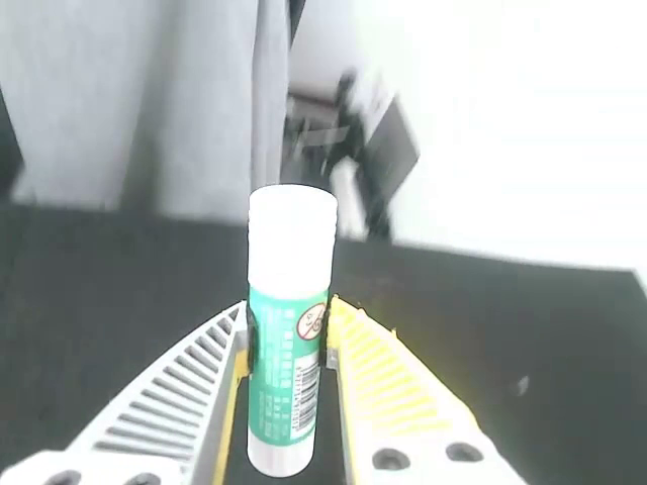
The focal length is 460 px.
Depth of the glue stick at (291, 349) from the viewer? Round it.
12 centimeters

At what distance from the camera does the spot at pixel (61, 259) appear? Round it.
44 centimeters

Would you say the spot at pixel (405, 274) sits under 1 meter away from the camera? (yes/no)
yes

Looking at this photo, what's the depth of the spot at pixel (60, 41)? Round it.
41 centimeters

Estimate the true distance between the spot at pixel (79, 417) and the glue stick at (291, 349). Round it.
31 centimeters

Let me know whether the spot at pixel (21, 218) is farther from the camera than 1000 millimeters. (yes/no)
no

